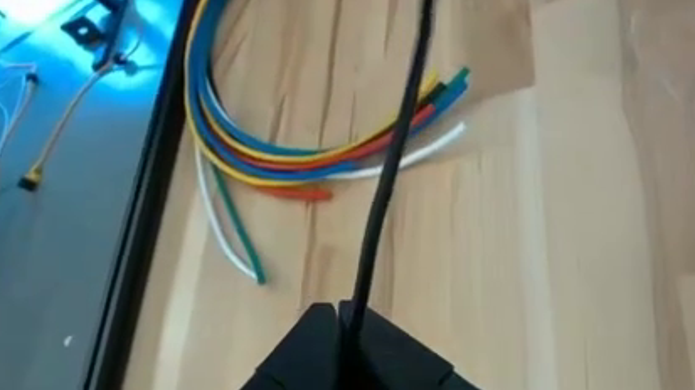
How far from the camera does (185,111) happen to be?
17.90 inches

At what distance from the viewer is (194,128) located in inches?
16.43

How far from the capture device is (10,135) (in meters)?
2.859

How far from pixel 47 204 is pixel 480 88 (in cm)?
241.7

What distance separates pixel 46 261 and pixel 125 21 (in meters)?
1.320

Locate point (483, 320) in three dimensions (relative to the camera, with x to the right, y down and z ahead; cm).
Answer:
(6.0, 5.7, 25.0)

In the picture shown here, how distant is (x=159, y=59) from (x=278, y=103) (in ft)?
7.050

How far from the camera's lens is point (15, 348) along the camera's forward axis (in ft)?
6.236

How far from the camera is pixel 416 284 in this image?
275 mm

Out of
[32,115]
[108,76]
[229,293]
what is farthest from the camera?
[32,115]

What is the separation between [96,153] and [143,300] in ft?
6.928

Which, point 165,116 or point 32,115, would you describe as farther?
point 32,115

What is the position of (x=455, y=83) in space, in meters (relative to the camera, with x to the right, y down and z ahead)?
(0.056, -0.059, 0.305)

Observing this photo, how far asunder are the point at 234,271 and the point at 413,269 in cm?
12.4

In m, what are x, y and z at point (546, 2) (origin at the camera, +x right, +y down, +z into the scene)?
(0.105, -0.103, 0.318)

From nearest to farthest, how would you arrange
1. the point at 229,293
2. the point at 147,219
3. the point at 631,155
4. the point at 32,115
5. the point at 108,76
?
the point at 631,155
the point at 229,293
the point at 147,219
the point at 108,76
the point at 32,115

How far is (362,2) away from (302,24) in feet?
0.172

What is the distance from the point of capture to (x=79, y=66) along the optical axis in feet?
9.092

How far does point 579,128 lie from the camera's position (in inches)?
10.72

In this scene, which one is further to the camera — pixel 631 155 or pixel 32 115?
pixel 32 115

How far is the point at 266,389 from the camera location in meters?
0.066

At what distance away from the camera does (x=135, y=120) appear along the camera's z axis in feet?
7.241

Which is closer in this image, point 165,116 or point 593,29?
point 593,29
